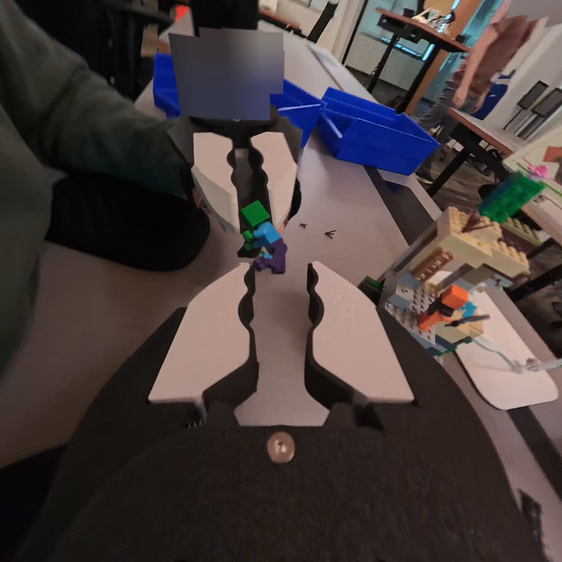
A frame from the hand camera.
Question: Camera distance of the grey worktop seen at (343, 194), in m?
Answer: 0.520m

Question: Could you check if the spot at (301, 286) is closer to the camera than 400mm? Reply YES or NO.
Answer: YES

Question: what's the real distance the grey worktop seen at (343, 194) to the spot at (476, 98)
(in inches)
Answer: 150.6in

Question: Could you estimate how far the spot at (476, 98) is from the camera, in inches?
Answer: 113.0in

